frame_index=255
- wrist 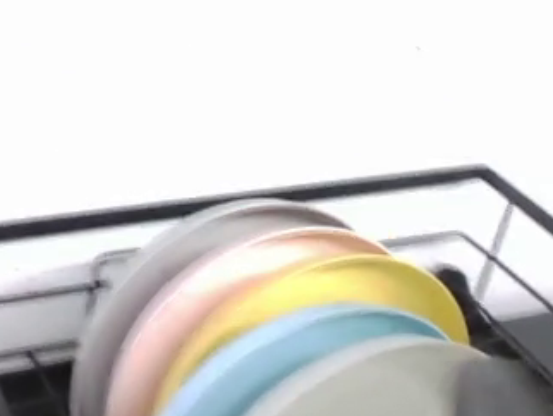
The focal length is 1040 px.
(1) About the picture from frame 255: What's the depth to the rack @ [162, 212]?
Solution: Around 66.2 cm
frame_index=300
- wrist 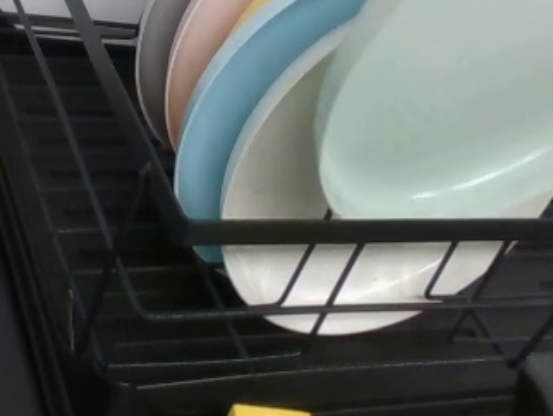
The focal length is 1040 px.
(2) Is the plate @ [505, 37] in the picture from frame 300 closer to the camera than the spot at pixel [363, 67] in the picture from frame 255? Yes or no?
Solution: Yes
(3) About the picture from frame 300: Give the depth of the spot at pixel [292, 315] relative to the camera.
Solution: Around 47.8 cm
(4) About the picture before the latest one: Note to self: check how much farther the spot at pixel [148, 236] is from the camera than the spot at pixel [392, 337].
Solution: Around 21.5 cm
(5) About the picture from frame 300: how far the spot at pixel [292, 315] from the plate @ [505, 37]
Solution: Around 15.3 cm
